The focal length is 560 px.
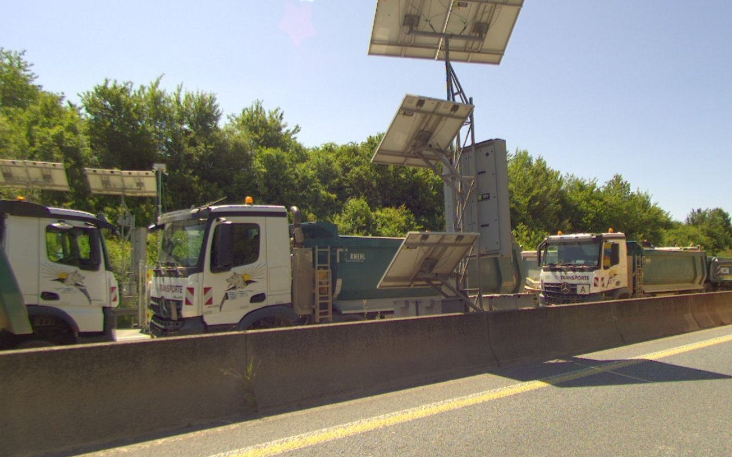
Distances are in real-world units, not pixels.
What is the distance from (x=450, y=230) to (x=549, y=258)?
29.9 feet

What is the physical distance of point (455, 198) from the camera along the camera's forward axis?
34.9 feet

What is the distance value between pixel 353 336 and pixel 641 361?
15.5 ft

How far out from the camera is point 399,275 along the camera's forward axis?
9.78 meters

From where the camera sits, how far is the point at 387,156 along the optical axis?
33.0 feet

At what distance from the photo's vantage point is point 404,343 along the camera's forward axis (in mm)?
7133

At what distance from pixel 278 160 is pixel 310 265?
1157 inches

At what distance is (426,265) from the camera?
9573 mm

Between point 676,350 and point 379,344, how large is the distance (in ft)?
18.6

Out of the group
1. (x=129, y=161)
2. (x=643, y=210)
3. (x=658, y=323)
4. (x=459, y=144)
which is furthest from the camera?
(x=643, y=210)

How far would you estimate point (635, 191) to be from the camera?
66.3 m

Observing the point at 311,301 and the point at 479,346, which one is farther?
the point at 311,301

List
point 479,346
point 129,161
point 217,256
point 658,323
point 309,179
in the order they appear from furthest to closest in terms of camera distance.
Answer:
point 309,179, point 129,161, point 658,323, point 217,256, point 479,346

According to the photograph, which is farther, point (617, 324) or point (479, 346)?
point (617, 324)

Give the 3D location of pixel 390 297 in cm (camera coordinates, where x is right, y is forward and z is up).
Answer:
(53, 1181, -142)

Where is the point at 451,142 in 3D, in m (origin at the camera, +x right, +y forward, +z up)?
(1.56, 10.22, 1.50)

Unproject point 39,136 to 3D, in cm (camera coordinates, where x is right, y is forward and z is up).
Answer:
(-1868, 3255, 503)

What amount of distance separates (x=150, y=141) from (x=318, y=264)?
90.8 ft

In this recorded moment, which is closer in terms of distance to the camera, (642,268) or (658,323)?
(658,323)

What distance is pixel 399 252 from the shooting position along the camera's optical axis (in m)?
9.17

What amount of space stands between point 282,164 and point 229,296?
31.2 meters

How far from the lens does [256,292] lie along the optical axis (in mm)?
9744

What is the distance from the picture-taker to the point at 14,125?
3396cm
